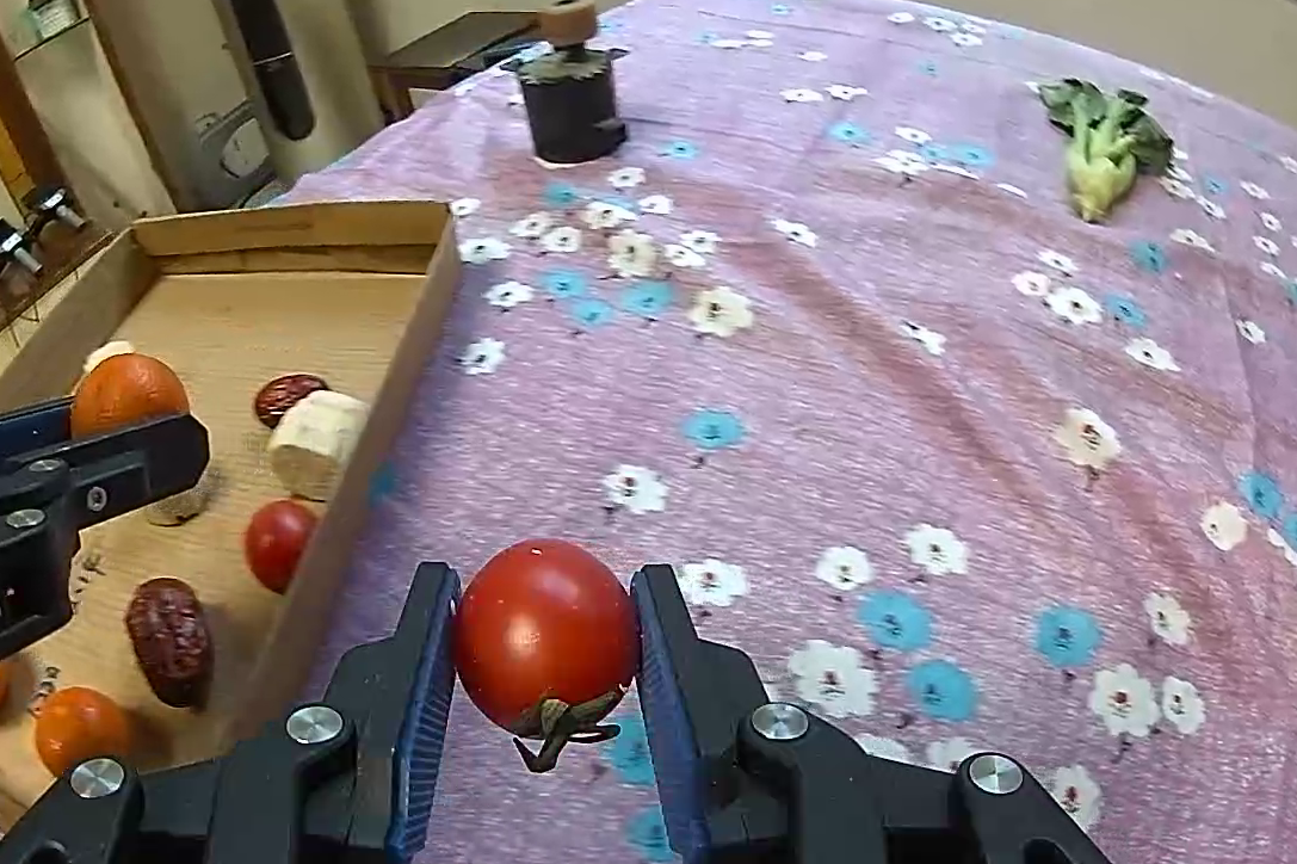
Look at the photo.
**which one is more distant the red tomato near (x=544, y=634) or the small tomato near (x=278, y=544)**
The small tomato.

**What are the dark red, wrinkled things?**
Dried dates (jujubes)

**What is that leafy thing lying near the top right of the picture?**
A leafy green vegetable

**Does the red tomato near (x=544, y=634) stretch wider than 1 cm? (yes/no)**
Yes.

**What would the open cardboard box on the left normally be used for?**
It is normally used for holding or carrying things.

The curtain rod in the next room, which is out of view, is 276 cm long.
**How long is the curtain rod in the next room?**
The curtain rod in the next room is 276 cm long.

